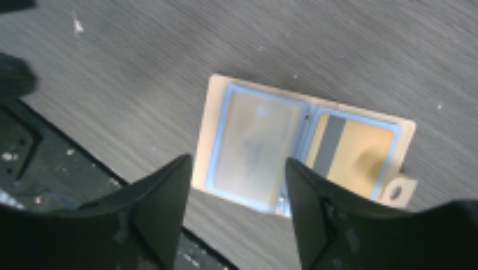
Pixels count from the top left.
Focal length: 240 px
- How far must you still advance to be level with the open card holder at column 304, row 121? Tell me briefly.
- Roughly 4 cm ahead of the tips.
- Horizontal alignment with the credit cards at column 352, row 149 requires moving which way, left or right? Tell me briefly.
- From what I can see, right.
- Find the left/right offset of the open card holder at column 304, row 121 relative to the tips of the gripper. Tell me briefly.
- 5 cm right, approximately.
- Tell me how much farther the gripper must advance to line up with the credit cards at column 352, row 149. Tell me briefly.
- Roughly 3 cm.
